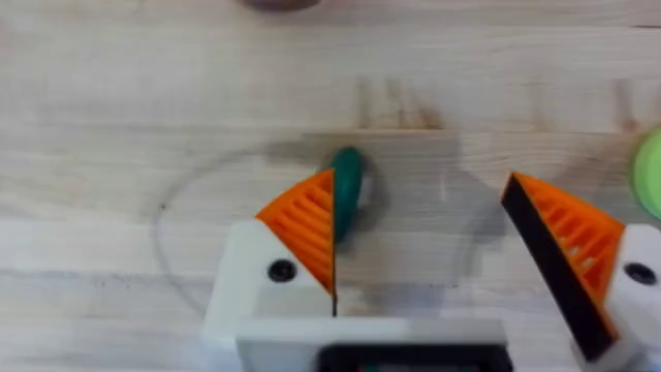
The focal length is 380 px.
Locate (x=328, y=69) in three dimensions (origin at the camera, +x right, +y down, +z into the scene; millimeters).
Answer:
(1, -113, 353)

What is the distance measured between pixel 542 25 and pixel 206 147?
1.092ft

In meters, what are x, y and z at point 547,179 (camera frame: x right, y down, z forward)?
(0.197, -0.009, 0.337)

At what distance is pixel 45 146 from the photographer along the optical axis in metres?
0.35

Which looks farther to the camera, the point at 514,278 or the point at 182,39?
the point at 182,39

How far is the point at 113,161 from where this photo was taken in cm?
35.1

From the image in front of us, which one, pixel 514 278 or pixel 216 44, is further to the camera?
pixel 216 44

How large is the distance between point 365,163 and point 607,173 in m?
0.22

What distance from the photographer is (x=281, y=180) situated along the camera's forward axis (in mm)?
344

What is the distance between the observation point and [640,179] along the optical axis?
32.8cm

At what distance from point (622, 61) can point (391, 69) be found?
0.21 m

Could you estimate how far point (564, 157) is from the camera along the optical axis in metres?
0.34

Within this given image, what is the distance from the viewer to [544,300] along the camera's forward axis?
12.97 inches

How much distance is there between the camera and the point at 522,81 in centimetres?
34.6

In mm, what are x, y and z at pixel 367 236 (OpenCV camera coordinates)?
(36, 42, 338)

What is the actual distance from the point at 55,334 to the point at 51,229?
95 millimetres

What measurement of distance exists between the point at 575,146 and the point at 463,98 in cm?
10.9

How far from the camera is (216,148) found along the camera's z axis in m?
0.35

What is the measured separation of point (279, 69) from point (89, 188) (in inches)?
8.23

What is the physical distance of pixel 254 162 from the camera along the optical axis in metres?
0.35
